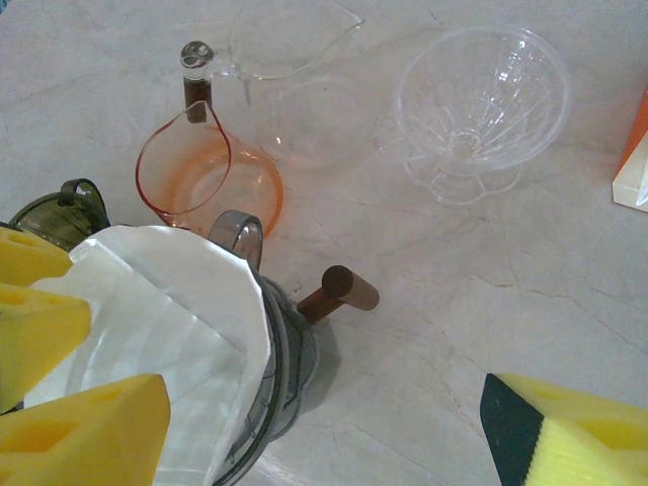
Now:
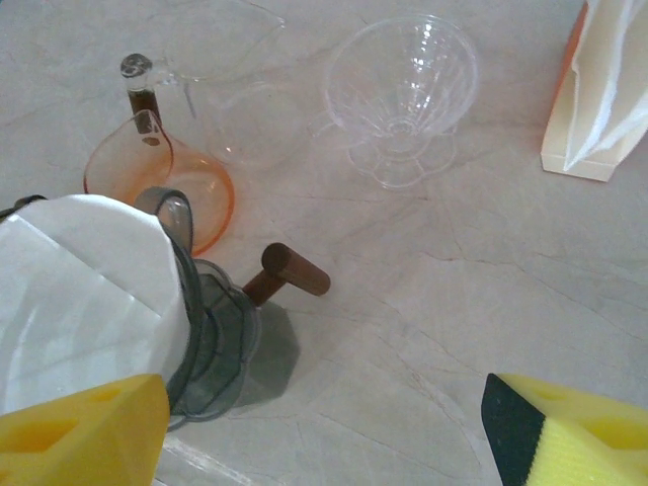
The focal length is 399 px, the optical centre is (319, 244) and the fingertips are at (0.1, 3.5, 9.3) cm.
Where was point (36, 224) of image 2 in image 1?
[115, 250]
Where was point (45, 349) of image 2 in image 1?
[115, 375]
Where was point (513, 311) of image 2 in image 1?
[565, 347]
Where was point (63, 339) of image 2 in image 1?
[128, 362]
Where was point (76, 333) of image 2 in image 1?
[140, 356]
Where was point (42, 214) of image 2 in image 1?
[121, 240]
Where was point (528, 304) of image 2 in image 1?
[580, 341]
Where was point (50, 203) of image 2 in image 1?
[130, 230]
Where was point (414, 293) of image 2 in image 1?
[463, 316]
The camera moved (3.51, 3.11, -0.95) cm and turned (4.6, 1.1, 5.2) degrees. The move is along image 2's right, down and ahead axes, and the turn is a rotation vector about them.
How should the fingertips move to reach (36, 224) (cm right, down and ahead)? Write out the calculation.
Match in image 1: (115, 250)
Lens distortion: small
With the camera's turn undone = (115, 250) rotated by (-4.6, -1.1, -5.2) degrees = (107, 302)
Shift in y = 302 − 224 = 78 px
Pixels from centre = 302 − 244 = 58 px
Depth = (focal length × move down − pixels from centre × move ahead) ÷ shift = (399 × 3.11 − 58 × (-0.95)) ÷ 78 = (1240.89 − (-55.1)) ÷ 78 = 1295.99 ÷ 78 = 16.6 cm
Right of the camera ≈ -11.9 cm
Down from the camera ≈ -0.9 cm
From the fingertips = (right, down, depth) − fingertips = (-11.9, -0.9, 16.6) − (0.1, 3.5, 9.3) = (-12.0, -4.4, 7.3) cm
Is that point where the fingertips would close? no
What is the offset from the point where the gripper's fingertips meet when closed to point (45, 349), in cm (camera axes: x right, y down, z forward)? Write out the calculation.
Match in image 1: (115, 375)
Lens distortion: small
With the camera's turn undone = (115, 375) rotated by (-4.6, -1.1, -5.2) degrees = (113, 432)
Shift in y = 432 − 349 = 83 px
Pixels from centre = 432 − 244 = 188 px
Depth = (focal length × move down − pixels from centre × move ahead) ÷ shift = (399 × 3.11 − 188 × (-0.95)) ÷ 83 = (1240.89 − (-178.6)) ÷ 83 = 1419.49 ÷ 83 = 17.1 cm
Right of the camera ≈ -11.9 cm
Down from the camera ≈ 4.6 cm
From the fingertips = (right, down, depth) − fingertips = (-11.9, 4.6, 17.1) − (0.1, 3.5, 9.3) = (-12.0, 1.1, 7.8) cm
Is that point where the fingertips would close? no
